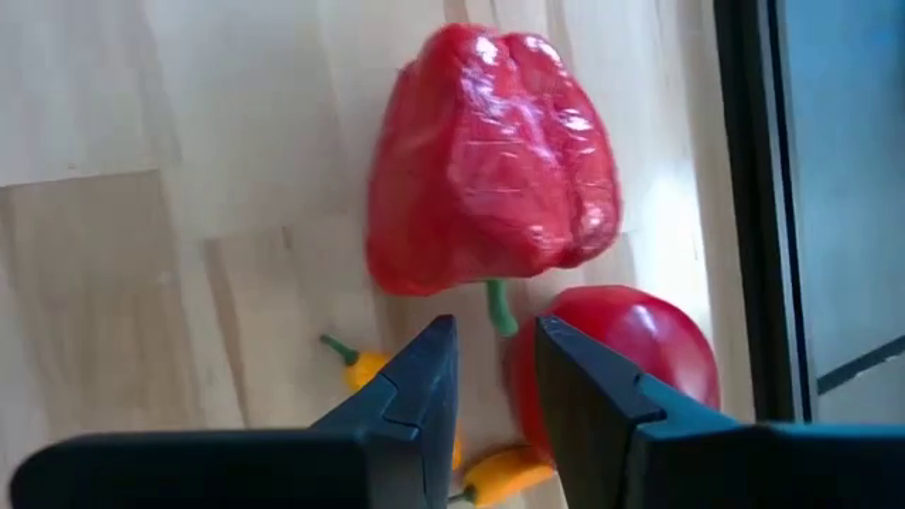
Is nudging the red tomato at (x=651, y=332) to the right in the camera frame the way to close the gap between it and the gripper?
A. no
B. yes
A.
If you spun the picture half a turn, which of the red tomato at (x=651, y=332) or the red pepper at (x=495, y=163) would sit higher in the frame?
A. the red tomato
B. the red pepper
A.
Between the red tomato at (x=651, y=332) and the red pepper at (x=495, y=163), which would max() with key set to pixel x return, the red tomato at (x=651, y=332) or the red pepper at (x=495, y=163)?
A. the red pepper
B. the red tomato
B.
